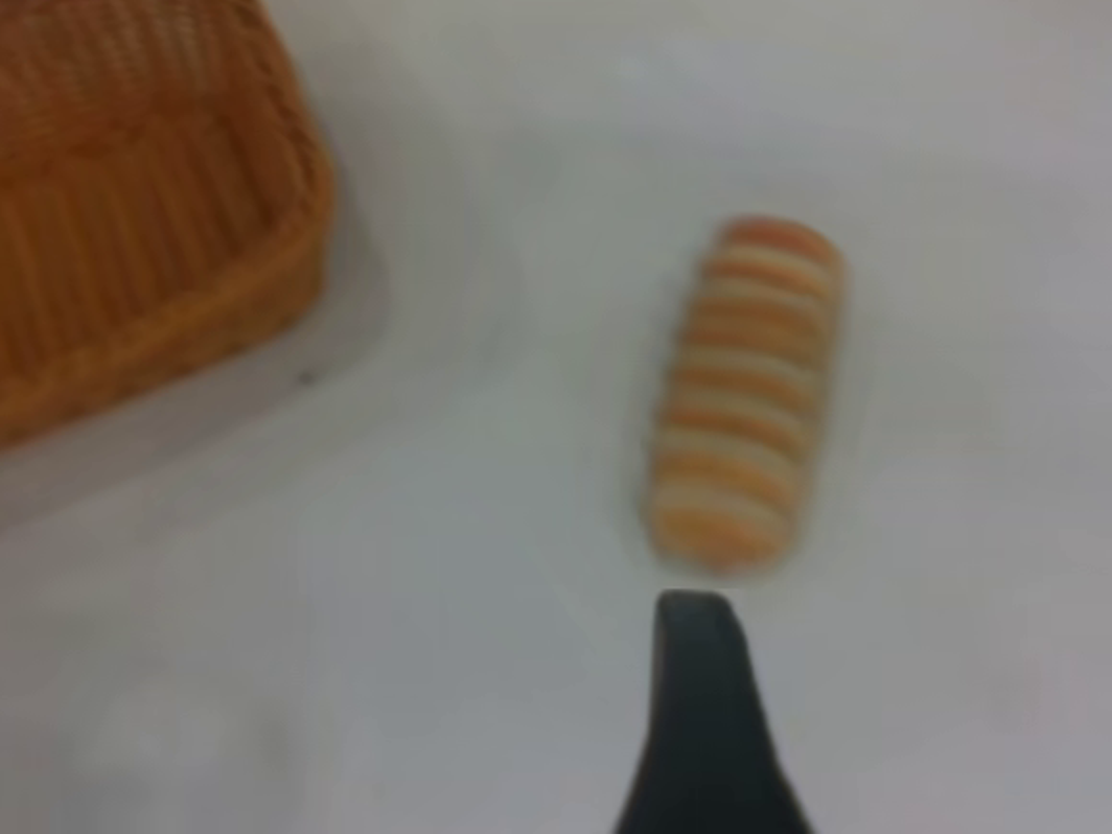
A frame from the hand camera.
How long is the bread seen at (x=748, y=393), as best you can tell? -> Roughly 14.0 cm at its longest.
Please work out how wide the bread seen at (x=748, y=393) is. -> I'd estimate 6.4 cm.
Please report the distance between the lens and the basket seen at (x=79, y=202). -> 55.3 cm, roughly.
